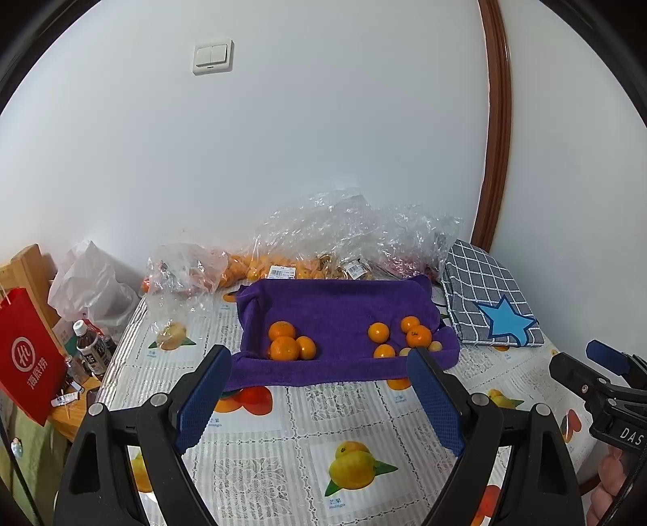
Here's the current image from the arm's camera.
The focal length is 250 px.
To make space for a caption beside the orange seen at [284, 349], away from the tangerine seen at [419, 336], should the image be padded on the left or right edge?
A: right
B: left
B
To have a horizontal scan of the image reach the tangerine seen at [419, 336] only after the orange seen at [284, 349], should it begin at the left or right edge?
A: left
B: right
A
